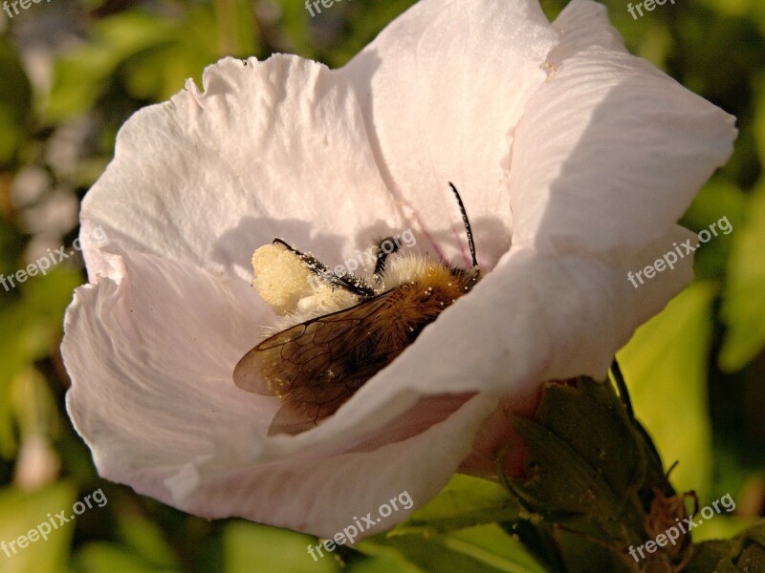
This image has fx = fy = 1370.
What's the length of the vector from the bee at (342,323) to the pale pink petal at (219,423)? A rough figure will do.
Answer:
11 mm
What's the length of the vector from the green leaf at (676,384) to the curved petal at (510,333)?
[A] 96 mm
[B] 54 mm
[C] 30 mm
[D] 172 mm
Answer:
B
Please compare the pale pink petal at (219,423) and the green leaf at (676,384) and say which is nearer to the camera.
[A] the green leaf
[B] the pale pink petal
Answer:
B
For this image, determine the depth of the bee at (342,323).
[A] 40 mm
[B] 190 mm
[C] 87 mm
[D] 18 mm
Answer:
C
